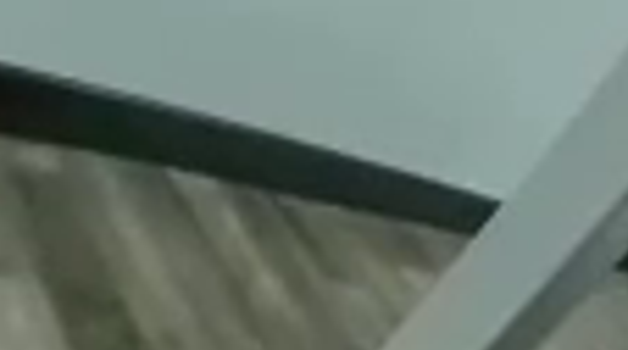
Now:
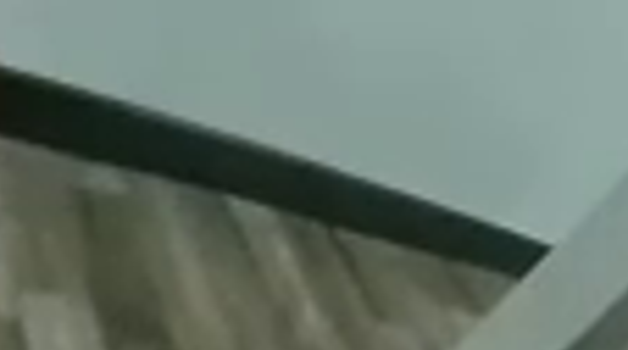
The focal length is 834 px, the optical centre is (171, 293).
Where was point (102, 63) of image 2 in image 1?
[31, 37]
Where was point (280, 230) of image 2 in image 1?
[225, 200]
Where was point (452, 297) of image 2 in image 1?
[405, 257]
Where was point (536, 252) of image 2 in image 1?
[487, 208]
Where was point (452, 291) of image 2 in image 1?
[404, 251]
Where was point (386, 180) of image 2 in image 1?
[327, 142]
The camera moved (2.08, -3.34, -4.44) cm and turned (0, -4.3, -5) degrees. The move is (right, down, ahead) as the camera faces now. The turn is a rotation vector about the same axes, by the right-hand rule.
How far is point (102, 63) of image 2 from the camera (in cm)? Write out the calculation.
In image 1: (31, 37)
Lens distortion: too large to triangulate
Depth ≈ 111.6 cm
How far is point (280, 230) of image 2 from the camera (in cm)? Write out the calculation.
In image 1: (225, 200)
Lens distortion: small
With the camera's turn undone = (225, 200) rotated by (0, 4.3, 5) degrees = (296, 207)
Parallax in y = 207 − 230 = -23 px
Pixels from centre = 207 − 293 = -86 px
Depth = (focal length × move down − pixels from centre × move ahead) / parallax = (834 × (-3.34) − (-86) × (-4.44)) / (-23) = (-2785.56 − 381.84) / (-23) = -3167.4 / (-23) = 137.7 cm
